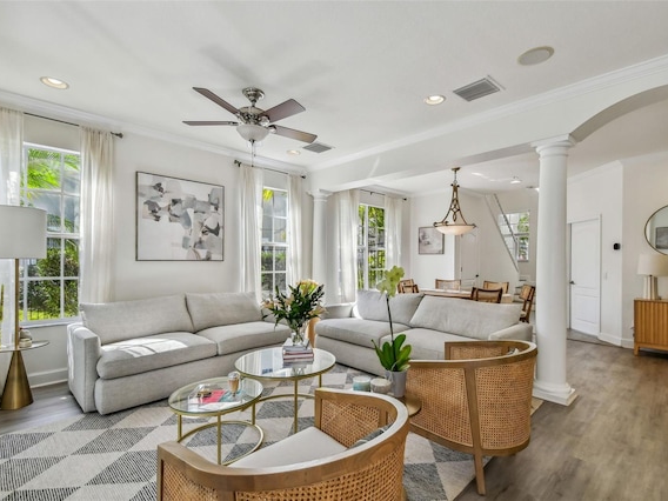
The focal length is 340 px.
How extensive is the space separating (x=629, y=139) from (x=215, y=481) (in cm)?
552

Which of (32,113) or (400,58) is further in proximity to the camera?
(32,113)

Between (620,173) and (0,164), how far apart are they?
7.74 metres

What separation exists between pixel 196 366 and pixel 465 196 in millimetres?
6302

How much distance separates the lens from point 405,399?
2.07 m

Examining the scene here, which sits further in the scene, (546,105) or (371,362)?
(371,362)

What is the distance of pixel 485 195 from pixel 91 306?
7.64m

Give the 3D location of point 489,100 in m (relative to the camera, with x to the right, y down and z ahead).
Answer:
(1.45, -1.39, 3.17)

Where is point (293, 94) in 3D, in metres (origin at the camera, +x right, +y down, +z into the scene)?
(-0.37, -1.41, 3.13)

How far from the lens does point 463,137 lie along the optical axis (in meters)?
3.67

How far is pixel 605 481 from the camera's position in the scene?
6.68ft

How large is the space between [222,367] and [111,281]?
1.56 meters

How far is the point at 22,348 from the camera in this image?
9.86 feet

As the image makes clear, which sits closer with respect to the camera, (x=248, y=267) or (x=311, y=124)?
(x=311, y=124)

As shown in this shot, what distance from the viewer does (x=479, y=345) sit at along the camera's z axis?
2.54m

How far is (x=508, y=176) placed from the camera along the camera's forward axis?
6073mm

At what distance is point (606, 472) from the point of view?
2124 millimetres

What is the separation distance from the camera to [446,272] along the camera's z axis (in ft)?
23.7

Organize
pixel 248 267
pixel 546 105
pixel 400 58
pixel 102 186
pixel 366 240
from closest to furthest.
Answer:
pixel 400 58 < pixel 546 105 < pixel 102 186 < pixel 248 267 < pixel 366 240

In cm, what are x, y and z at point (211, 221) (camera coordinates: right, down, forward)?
(-165, -39, 465)

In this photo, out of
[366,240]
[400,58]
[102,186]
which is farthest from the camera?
[366,240]

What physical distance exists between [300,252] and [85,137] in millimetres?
3061

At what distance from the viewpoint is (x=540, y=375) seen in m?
3.25
